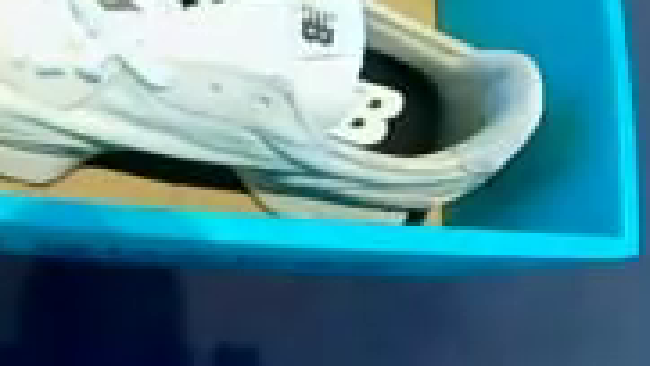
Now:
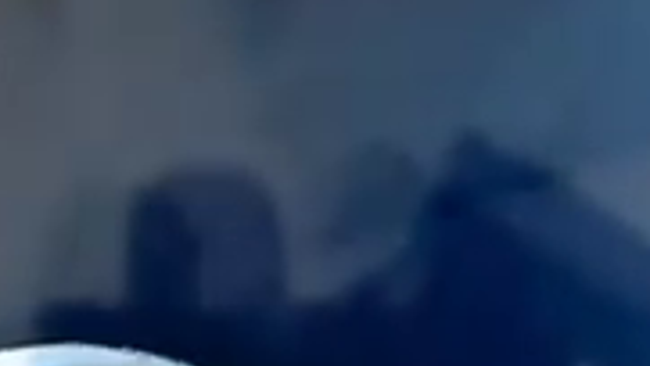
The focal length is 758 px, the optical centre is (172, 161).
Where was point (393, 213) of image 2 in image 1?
out of view
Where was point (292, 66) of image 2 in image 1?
out of view
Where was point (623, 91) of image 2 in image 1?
out of view
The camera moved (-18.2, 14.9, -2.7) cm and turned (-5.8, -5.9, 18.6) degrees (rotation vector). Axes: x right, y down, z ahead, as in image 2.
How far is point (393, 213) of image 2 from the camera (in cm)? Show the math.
In image 1: out of view, so can't triangulate
Depth ≈ 34.9 cm
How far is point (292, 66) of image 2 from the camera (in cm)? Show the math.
In image 1: out of view, so can't triangulate
Depth ≈ 35.5 cm
